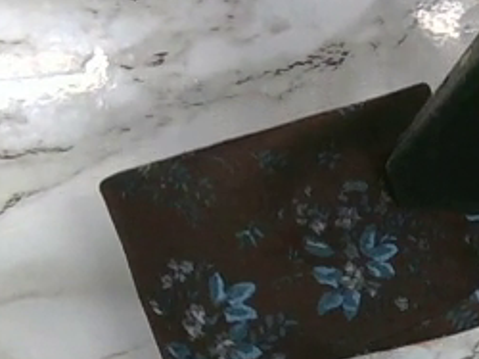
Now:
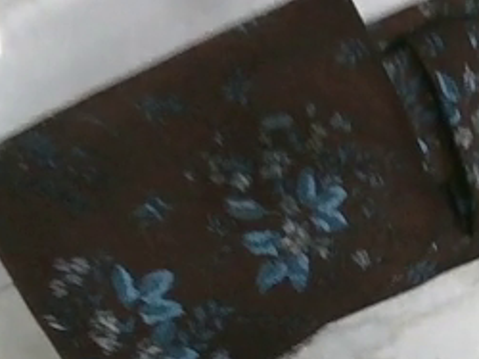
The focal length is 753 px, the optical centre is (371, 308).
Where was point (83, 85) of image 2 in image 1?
hidden
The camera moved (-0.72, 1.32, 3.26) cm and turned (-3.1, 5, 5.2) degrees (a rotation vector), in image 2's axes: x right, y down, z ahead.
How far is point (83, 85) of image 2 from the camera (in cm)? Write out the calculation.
Match in image 1: hidden, so can't triangulate
Estimated depth ≈ 15.6 cm
